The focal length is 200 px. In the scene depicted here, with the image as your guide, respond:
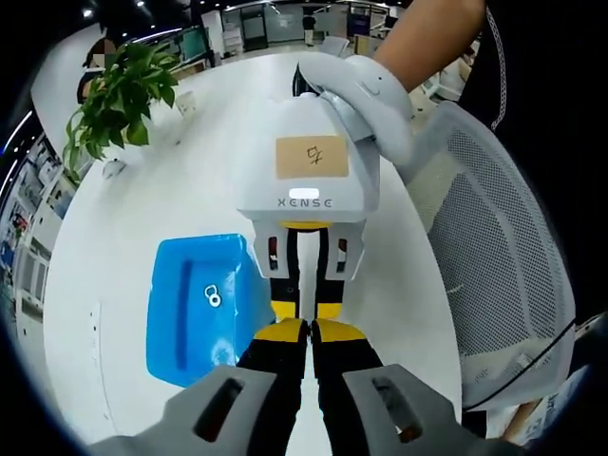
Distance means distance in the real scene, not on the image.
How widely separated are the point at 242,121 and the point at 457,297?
0.598 m

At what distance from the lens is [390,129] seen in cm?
6.3

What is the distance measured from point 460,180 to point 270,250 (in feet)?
1.006

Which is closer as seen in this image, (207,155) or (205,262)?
(205,262)

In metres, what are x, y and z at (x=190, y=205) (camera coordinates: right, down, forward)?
(-0.201, -0.040, 0.300)

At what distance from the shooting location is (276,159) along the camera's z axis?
0.226 ft

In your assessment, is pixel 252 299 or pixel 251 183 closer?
pixel 251 183

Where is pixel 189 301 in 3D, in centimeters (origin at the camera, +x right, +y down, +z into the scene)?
(-15.3, 9.4, 21.5)

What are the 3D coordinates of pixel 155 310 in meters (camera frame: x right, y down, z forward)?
(-0.174, 0.093, 0.166)

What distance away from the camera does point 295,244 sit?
160 millimetres

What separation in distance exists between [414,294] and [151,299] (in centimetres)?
31.4

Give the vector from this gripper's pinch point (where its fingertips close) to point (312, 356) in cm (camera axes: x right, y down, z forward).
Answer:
(0.1, 8.0, 7.1)

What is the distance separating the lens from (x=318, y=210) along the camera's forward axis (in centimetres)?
7.1

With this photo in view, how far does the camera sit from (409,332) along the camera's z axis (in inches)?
7.51

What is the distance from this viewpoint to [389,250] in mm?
248

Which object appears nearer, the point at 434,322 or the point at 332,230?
the point at 332,230

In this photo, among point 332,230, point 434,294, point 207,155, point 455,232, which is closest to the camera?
point 332,230

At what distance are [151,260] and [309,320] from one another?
0.261 m

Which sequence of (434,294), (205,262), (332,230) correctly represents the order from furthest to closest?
1. (205,262)
2. (434,294)
3. (332,230)

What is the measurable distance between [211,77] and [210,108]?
2.008 ft

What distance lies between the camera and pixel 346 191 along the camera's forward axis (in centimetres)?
7.0

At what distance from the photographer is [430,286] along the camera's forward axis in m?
0.218

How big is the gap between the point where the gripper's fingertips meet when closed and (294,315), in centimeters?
5.0

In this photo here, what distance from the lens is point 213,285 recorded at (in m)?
0.226

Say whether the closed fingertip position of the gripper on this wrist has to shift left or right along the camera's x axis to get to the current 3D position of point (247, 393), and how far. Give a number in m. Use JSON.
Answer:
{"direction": "left", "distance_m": 0.021}

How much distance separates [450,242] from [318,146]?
1.077ft

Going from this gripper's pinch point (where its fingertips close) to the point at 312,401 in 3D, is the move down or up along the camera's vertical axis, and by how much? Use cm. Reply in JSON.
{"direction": "down", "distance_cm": 12.8}
